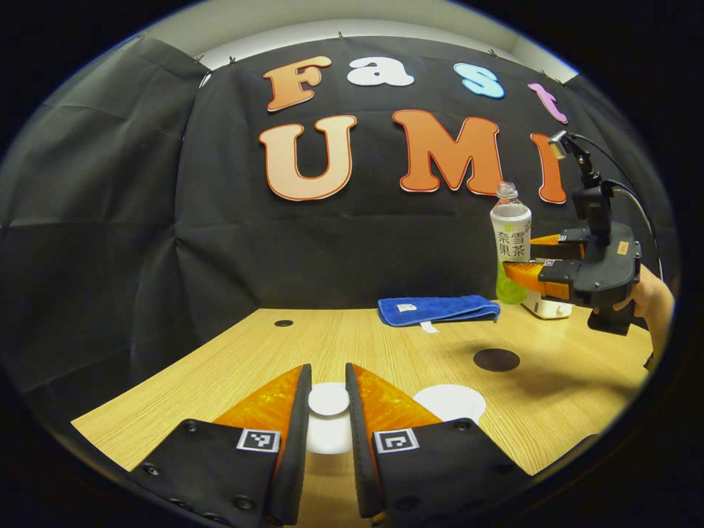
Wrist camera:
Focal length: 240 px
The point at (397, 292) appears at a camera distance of 73.8 cm.
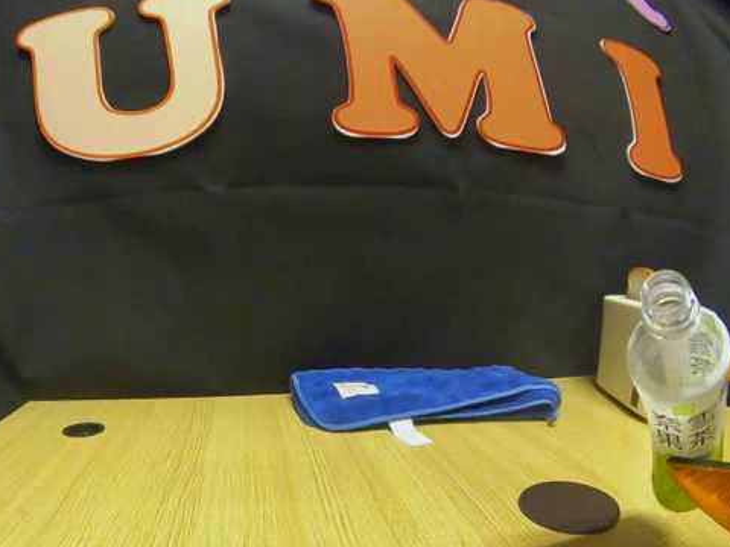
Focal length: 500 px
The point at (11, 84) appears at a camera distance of 53.9 cm.
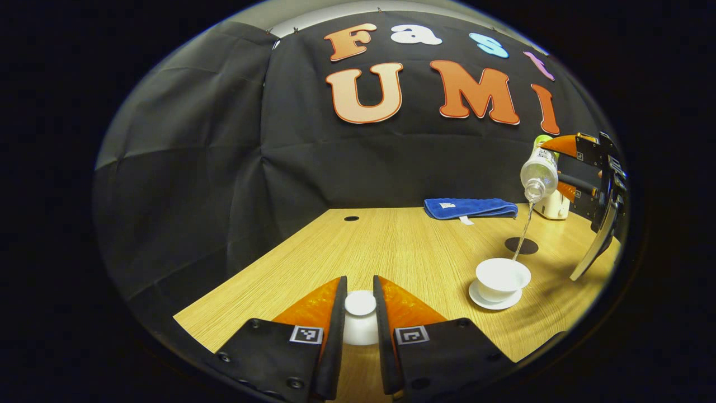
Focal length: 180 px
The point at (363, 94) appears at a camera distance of 58.4 cm.
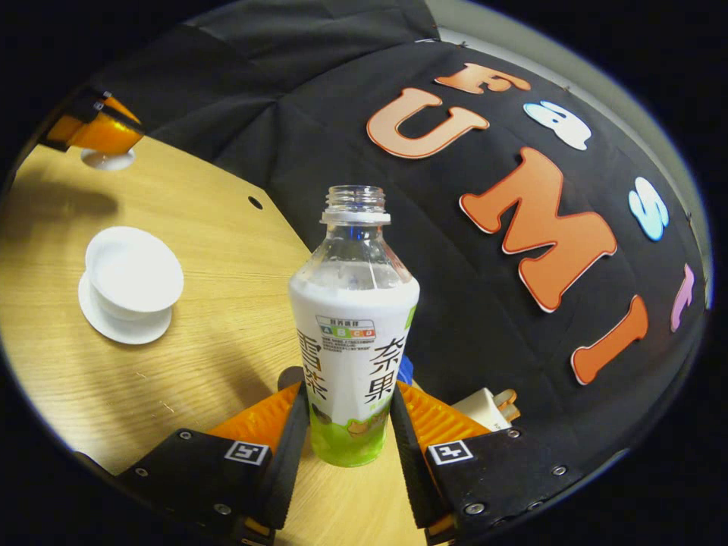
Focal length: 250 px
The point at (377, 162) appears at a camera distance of 56.6 cm.
